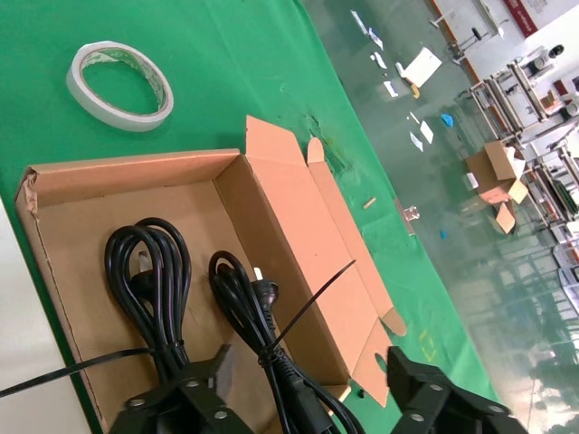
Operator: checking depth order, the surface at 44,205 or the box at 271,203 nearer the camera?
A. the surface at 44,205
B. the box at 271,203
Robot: A.
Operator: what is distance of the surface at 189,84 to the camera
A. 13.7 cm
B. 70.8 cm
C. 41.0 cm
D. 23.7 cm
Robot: C.
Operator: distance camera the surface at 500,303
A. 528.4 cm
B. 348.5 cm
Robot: B.
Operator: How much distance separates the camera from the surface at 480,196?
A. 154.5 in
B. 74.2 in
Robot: A.
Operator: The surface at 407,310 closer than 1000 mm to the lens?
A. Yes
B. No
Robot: A.
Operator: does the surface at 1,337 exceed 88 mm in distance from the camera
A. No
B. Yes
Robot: B.
